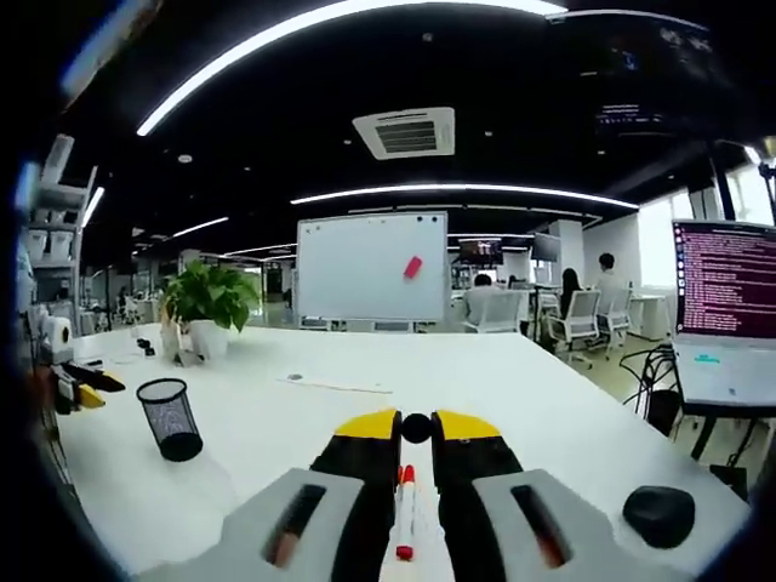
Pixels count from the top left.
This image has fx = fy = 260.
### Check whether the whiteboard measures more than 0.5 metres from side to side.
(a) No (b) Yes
b

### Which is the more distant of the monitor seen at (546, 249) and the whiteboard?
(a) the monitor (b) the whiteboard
a

